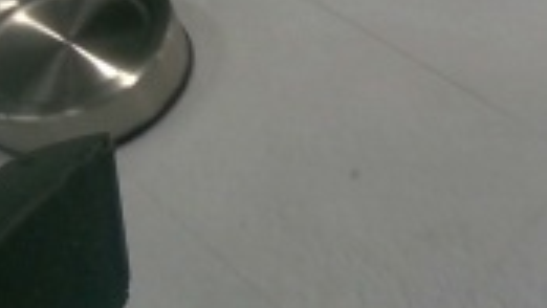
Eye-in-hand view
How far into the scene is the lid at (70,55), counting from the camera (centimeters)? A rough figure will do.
23 cm.
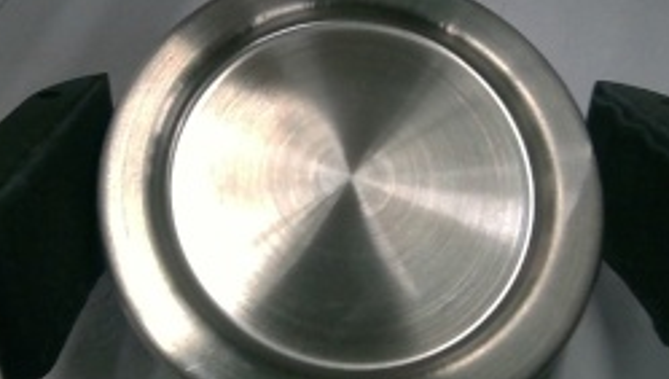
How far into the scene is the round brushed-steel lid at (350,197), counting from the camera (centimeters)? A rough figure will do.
8 cm.
